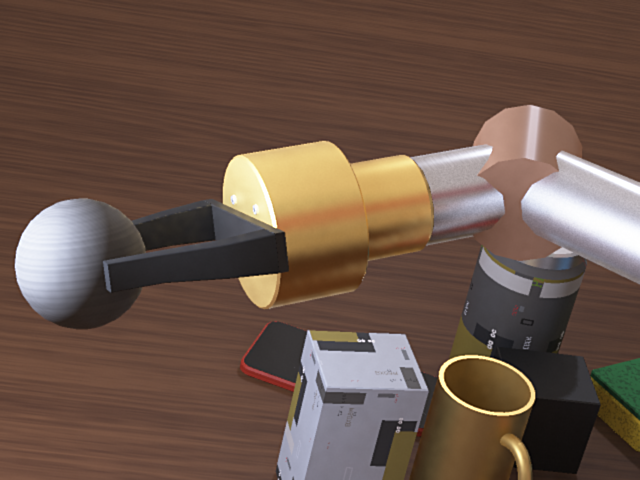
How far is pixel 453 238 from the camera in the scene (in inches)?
35.47

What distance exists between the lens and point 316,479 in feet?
3.634

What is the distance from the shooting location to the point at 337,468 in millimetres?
1106

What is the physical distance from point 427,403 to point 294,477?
0.182 m

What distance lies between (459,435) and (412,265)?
0.369m

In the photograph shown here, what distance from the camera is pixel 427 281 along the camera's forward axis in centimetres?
144.9

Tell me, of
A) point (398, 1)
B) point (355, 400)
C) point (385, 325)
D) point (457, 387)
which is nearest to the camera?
point (355, 400)

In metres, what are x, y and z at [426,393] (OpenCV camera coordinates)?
(0.071, 0.102, 1.086)

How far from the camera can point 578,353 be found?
139.6 cm

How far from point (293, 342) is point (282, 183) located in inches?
19.32

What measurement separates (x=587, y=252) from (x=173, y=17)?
104.7 centimetres

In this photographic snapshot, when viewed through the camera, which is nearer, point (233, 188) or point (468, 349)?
point (233, 188)

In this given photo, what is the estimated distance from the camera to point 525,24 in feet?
6.603

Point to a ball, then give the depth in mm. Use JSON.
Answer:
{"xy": [76, 263], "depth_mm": 799}

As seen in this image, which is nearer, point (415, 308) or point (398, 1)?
point (415, 308)

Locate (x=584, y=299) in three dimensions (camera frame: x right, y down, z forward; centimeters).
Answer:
(24.0, 5.4, 147.5)

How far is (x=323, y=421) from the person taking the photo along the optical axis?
1081 mm

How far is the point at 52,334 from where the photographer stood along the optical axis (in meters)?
1.273
